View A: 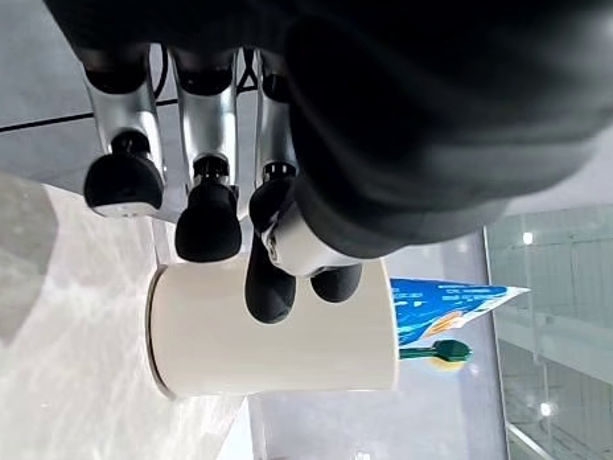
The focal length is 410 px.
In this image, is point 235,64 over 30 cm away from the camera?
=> Nope.
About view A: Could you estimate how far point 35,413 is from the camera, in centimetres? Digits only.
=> 12.0
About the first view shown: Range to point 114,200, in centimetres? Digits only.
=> 13.2
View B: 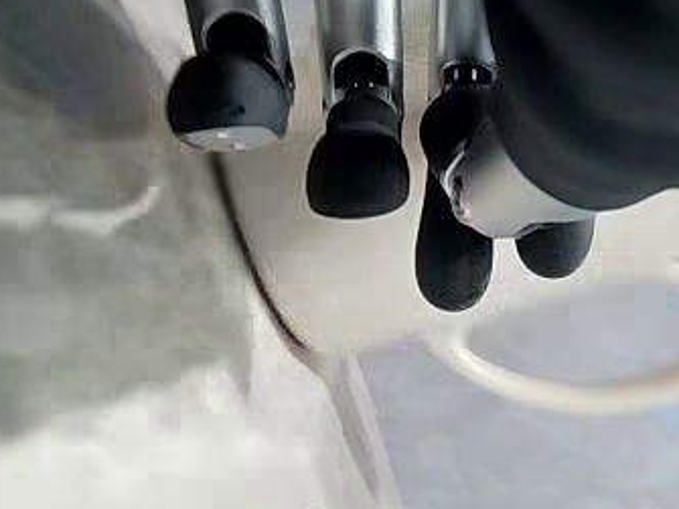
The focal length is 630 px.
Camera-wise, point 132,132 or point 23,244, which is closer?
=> point 23,244
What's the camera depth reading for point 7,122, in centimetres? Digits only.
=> 10.0
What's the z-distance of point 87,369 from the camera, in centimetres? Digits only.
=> 9.9
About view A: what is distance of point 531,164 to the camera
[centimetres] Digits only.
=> 6.5
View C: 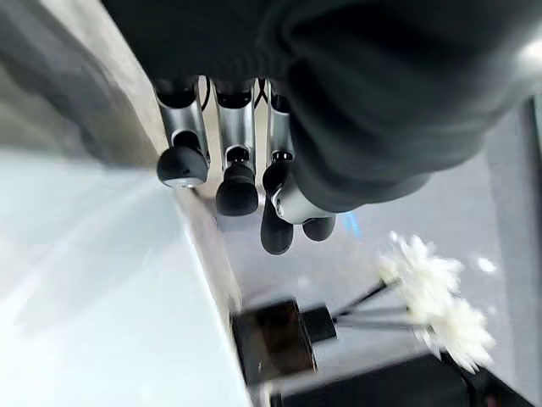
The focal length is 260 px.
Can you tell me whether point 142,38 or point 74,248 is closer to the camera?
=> point 142,38
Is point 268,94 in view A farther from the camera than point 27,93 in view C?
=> Yep.
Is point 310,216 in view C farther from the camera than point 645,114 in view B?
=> Yep.
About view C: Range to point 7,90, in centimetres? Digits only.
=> 7.7
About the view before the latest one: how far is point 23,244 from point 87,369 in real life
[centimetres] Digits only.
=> 2.0
